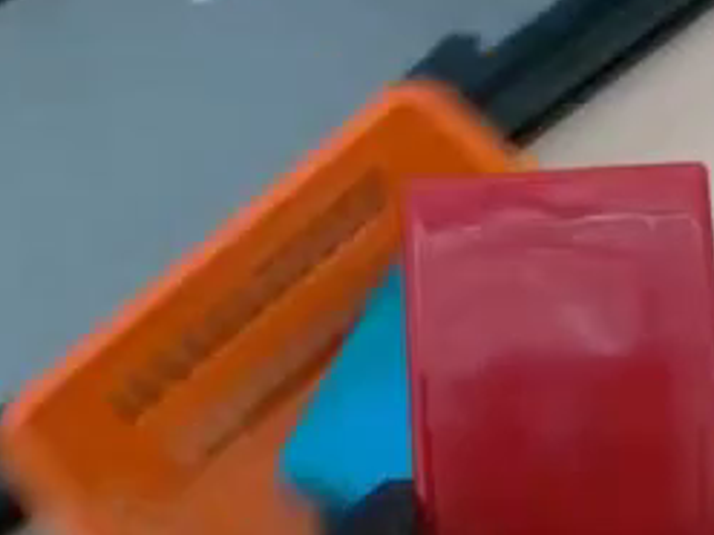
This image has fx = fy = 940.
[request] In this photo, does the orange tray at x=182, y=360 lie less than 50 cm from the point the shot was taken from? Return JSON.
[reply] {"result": true}
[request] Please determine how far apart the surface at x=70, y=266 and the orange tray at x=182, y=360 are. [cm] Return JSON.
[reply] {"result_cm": 115.1}
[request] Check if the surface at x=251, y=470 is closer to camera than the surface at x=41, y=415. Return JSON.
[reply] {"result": false}
